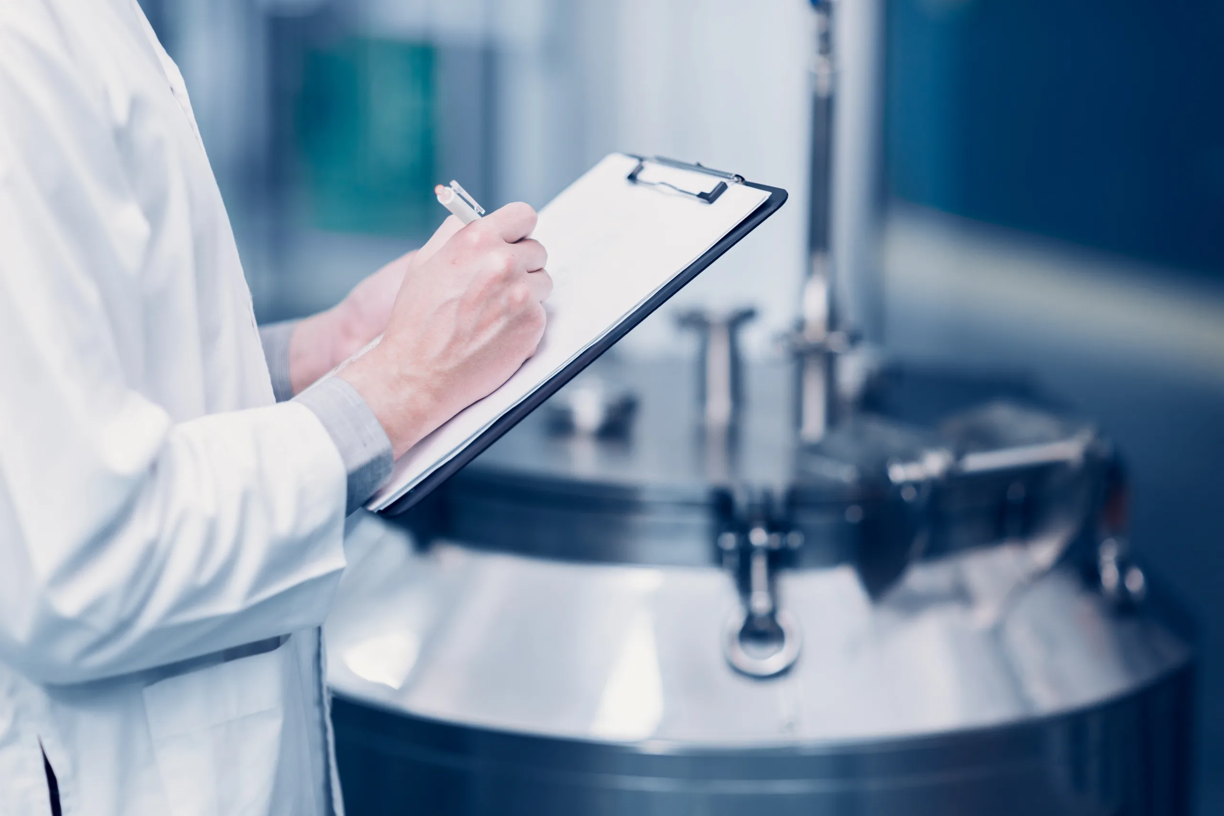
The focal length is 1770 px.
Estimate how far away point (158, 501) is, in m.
0.95
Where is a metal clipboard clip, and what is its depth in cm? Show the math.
Pixel: (689, 168)
Opposite edges: (633, 169), (742, 182)
Size in the image = √((742 - 633)² + (182 - 169)²) = 110 px
True size ≈ 7.1 cm
Distance from the camera = focal length · true size / size in the image = 1770 · 7.1 / 110 = 114.2 cm
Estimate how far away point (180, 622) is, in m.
0.97
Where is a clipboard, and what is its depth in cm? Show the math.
Pixel: (613, 331)
Opposite edges: (397, 514), (742, 176)
Size in the image = √((742 - 397)² + (514 - 176)²) = 483 px
True size ≈ 29.6 cm
Distance from the camera = focal length · true size / size in the image = 1770 · 29.6 / 483 = 108.5 cm
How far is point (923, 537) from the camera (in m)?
1.36
